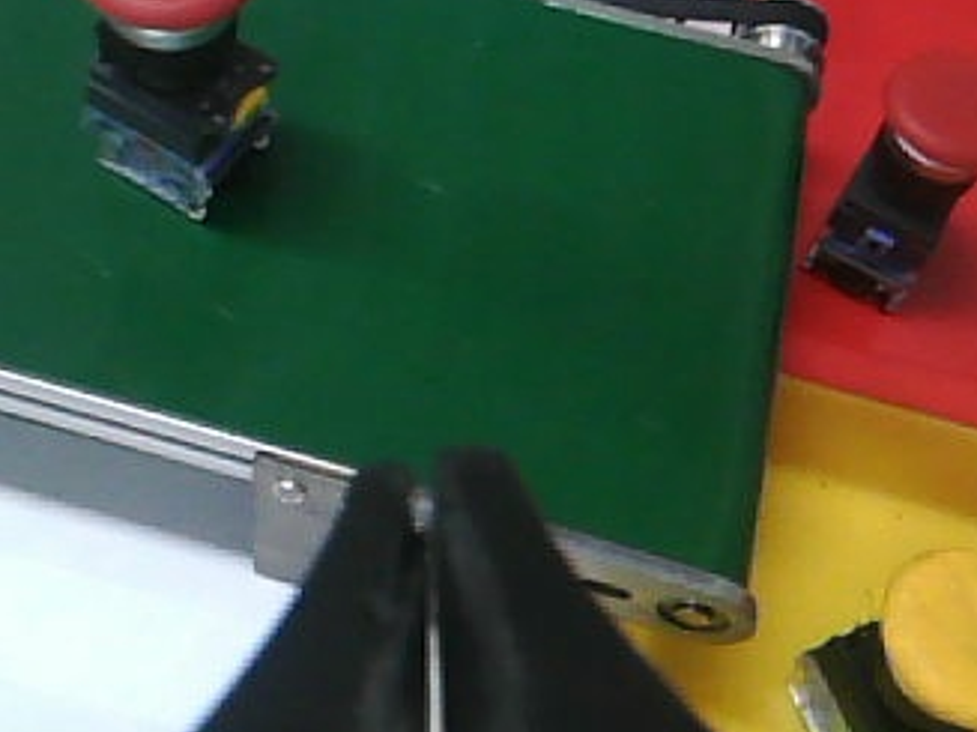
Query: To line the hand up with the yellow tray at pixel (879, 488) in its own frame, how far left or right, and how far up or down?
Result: right by 0.121 meters, then down by 0.150 meters
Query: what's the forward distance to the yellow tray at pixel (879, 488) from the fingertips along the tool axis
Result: 0.248 meters
